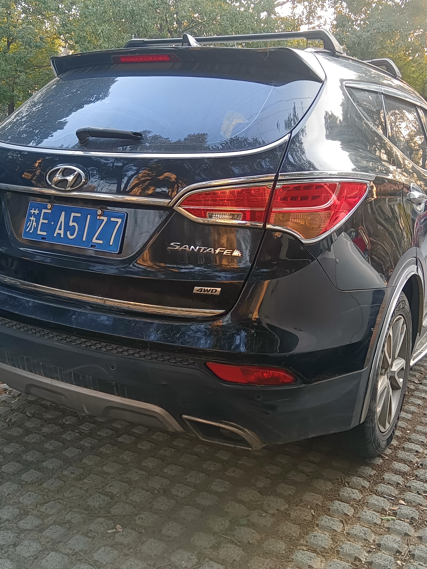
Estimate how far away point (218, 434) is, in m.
1.786
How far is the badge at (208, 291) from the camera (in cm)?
176.8
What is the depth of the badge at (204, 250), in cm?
177.7
